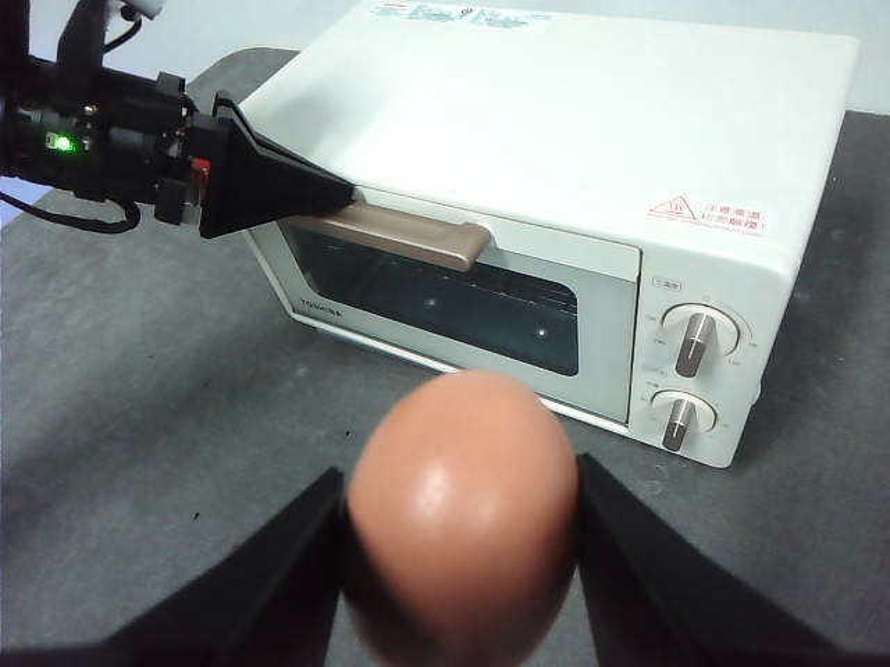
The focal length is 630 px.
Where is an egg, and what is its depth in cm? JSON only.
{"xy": [462, 493], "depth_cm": 9.2}
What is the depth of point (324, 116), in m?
0.40
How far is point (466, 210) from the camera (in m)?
0.33
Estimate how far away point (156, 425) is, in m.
0.52
